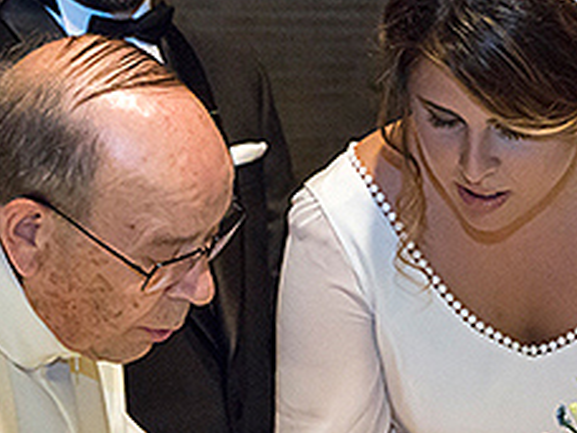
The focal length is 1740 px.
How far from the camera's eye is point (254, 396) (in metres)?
3.49

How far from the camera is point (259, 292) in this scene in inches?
139

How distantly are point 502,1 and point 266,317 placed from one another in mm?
1194

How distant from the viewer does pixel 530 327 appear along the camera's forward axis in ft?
9.64

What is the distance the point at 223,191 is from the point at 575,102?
25.8 inches

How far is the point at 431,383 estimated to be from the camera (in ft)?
9.48

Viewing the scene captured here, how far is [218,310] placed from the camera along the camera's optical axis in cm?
344

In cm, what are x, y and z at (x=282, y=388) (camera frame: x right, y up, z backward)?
(-1, -28, -289)

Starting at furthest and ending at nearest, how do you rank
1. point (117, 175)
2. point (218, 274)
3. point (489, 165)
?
point (218, 274) → point (489, 165) → point (117, 175)

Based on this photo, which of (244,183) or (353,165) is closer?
(353,165)

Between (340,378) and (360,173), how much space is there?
0.36m

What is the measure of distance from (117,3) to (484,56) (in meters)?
1.13

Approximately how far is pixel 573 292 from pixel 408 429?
36 centimetres

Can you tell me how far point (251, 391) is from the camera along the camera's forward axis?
3483 millimetres

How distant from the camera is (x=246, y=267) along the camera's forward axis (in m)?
3.49

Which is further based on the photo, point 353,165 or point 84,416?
point 353,165

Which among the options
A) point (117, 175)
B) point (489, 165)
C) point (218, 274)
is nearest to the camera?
point (117, 175)

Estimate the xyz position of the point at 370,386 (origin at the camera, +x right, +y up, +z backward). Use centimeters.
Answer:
(14, -28, -288)

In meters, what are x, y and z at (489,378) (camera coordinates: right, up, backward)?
(0.34, -0.27, -2.89)

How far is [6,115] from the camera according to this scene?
2.19 metres

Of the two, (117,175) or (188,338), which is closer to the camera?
(117,175)

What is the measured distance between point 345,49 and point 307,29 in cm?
22

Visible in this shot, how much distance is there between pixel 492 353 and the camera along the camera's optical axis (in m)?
2.89
